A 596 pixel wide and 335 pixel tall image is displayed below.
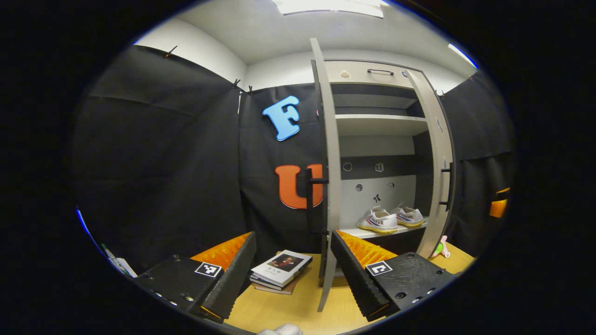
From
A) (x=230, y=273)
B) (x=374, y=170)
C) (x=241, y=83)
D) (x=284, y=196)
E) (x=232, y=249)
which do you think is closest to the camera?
(x=230, y=273)

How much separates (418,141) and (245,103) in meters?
1.155

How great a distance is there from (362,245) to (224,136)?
93.3 cm

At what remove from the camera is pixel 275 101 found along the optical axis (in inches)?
38.02

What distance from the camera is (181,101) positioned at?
49.7cm

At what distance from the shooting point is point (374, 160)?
2.135ft

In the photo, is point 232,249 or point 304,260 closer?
point 232,249

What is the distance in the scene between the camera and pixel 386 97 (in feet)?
1.617

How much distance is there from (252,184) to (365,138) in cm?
75.6

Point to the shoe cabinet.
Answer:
(379,124)

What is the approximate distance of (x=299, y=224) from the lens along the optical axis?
3.011 ft

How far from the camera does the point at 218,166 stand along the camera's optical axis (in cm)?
77.7

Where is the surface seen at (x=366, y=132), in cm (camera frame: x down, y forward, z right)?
(-18.9, 60.2, 31.3)

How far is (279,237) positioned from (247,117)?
1001mm

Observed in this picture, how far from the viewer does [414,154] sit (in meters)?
0.603

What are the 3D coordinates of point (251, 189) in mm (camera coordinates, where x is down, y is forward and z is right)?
(152, 955, -306)

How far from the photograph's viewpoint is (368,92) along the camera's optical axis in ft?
1.529

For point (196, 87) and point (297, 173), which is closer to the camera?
point (196, 87)
